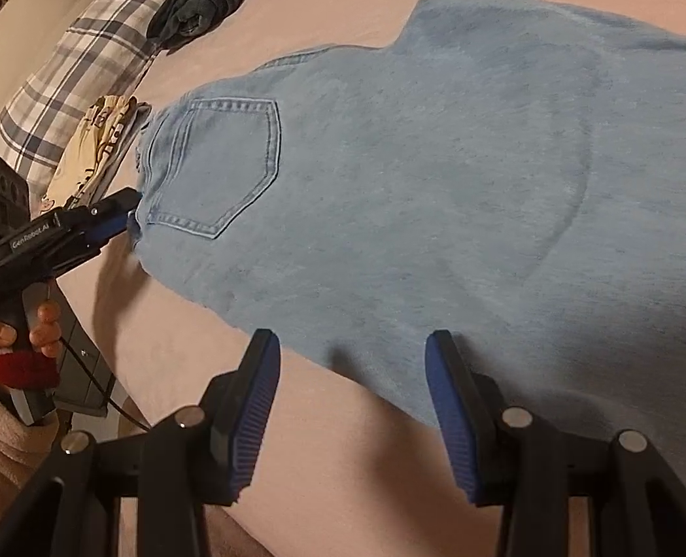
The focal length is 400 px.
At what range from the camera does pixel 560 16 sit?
0.154 m

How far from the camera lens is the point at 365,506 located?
148 mm

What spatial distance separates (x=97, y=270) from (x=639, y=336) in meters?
0.460

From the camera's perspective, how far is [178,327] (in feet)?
0.840

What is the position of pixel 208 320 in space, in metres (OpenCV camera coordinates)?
(-0.084, 0.027, 0.241)

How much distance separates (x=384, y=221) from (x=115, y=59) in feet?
2.331

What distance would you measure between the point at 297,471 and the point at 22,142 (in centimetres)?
77.3

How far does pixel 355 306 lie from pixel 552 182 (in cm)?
9.8

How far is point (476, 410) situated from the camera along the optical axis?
0.082 m

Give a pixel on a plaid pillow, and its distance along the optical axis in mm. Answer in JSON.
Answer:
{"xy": [91, 66], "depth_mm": 561}

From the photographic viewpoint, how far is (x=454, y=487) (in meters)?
0.132

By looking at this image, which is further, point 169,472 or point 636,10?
point 636,10

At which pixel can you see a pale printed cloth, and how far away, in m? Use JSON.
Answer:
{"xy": [91, 146], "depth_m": 0.467}

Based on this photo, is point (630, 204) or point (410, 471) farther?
point (410, 471)

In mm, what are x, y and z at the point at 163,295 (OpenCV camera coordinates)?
(-135, 15, 281)

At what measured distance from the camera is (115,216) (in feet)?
0.968

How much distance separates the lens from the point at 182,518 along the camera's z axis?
5.3cm

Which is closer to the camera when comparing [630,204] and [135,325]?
[630,204]

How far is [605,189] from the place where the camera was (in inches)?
4.99
